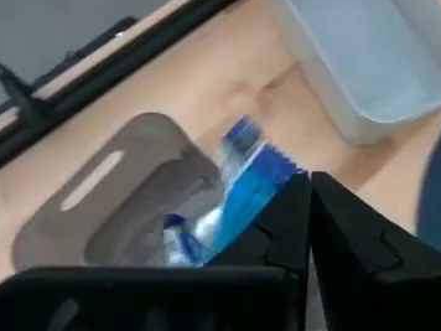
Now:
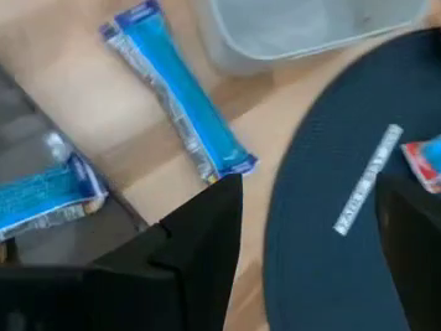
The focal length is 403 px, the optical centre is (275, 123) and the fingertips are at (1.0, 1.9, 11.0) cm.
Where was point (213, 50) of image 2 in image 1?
[345, 127]
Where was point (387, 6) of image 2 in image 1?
out of view
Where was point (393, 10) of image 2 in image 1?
out of view
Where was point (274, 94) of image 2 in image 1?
[394, 156]
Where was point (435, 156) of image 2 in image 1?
out of view
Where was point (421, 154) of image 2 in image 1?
out of view
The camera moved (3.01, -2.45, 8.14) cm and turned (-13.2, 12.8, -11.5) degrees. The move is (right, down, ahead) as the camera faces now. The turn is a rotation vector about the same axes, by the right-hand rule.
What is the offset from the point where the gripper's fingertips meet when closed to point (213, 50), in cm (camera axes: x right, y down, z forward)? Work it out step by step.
Match in image 1: (345, 127)
Lens distortion: small
Corrected for the turn = (345, 127) rotated by (13.2, -12.8, 11.5) degrees = (262, 39)
Parallax in x = 262 - 213 = 49 px
Pixels from centre = 262 - 275 = -13 px
Depth = (focal length * move right - pixels from centre * move ahead) / parallax = (403 * 3.01 - (-13) * 8.14) / 49 = (1213.03 - (-105.82)) / 49 = 1318.85 / 49 = 26.9 cm
Right of the camera = (x - centre x) * depth / focal length = (213 - 275) * 26.9 / 403 = -4.1 cm
Down from the camera = (y - centre y) * depth / focal length = (50 - 123) * 26.9 / 403 = -4.9 cm
From the fingertips = (right, down, depth) - fingertips = (-4.1, -4.9, 26.9) - (1.0, 1.9, 11.0) = (-5.1, -6.8, 15.9) cm
Between the fingers? no
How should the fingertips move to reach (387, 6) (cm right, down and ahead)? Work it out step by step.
Match in image 1: out of view, so can't triangulate
Depth ~ 28.8 cm
Right of the camera = (x - centre x) * depth / focal length = (387 - 275) * 28.8 / 403 = 8.0 cm
Down from the camera = (y - centre y) * depth / focal length = (6 - 123) * 28.8 / 403 = -8.4 cm
From the fingertips = (right, down, depth) - fingertips = (8.0, -8.4, 28.8) - (1.0, 1.9, 11.0) = (7.0, -10.3, 17.8) cm
Between the fingers? no
